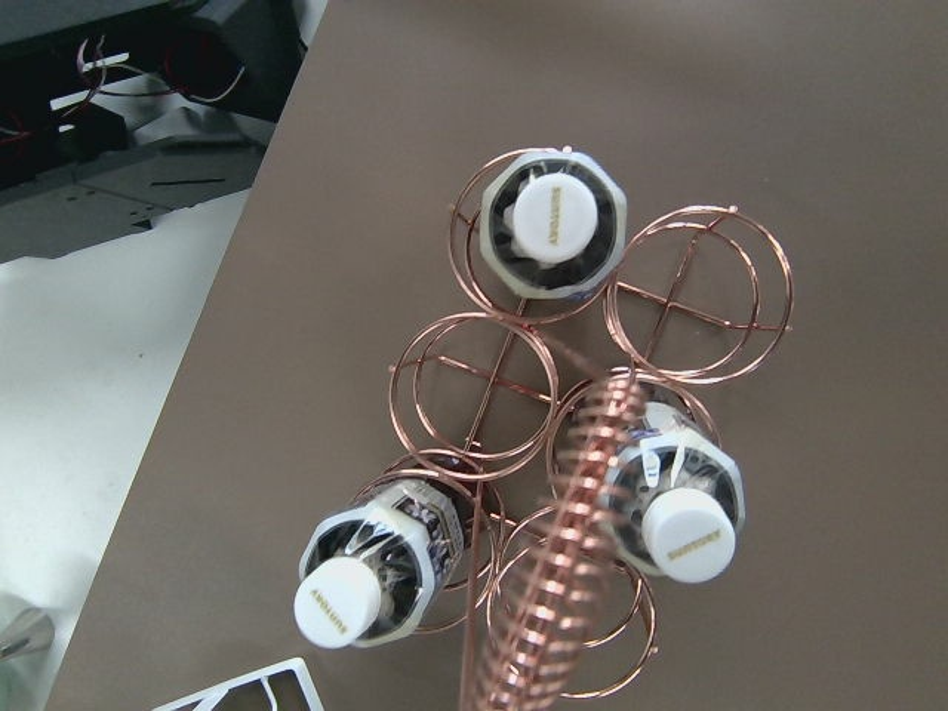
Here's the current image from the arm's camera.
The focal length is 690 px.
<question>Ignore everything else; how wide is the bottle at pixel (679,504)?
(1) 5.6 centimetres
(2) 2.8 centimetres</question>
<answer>1</answer>
